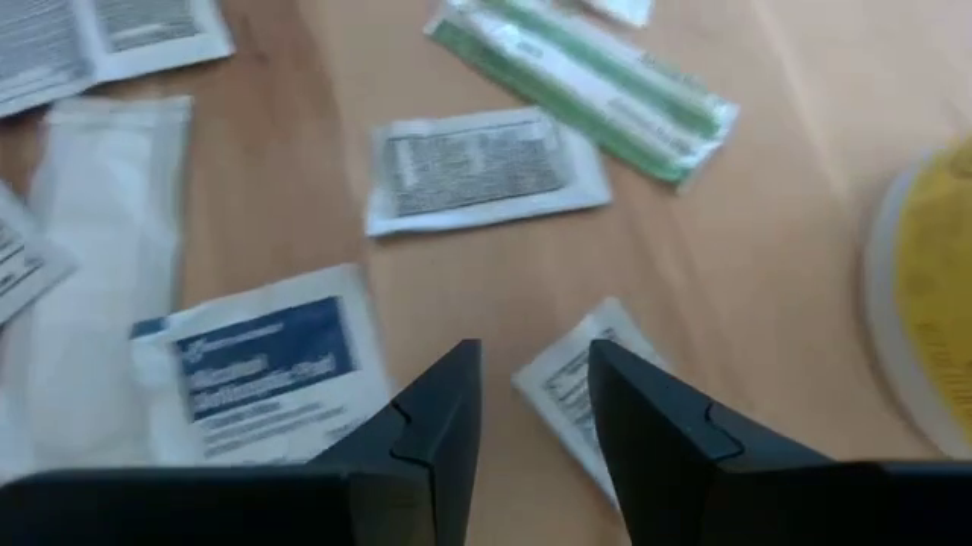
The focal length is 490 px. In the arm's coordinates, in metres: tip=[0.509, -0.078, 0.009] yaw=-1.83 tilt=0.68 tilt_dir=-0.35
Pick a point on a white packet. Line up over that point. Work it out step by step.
White packet: pixel (491, 167)
Spot straight below the gripper: (533, 363)
Offset right in the image ≈ -0.011 m
Offset up in the image ≈ 0.052 m
Image right, in the arm's axes = (cos(yaw), sin(yaw)) = (cos(-1.83), sin(-1.83)) = (-0.256, -0.967)
Image up, in the arm's axes = (-sin(yaw), cos(yaw)) = (0.967, -0.256)
Move = offset right × image right + offset up × image up = -0.011 × (-0.256, -0.967) + 0.052 × (0.967, -0.256) = (0.053, -0.003) m
New position = tip + move = (0.509, -0.078) + (0.053, -0.003) = (0.562, -0.081) m
Distance to move = √(0.053² + (-0.003)²) = 0.053 m
Lined up to begin with (within 0.02 m)? 0.053 ≥ 0.02, so no
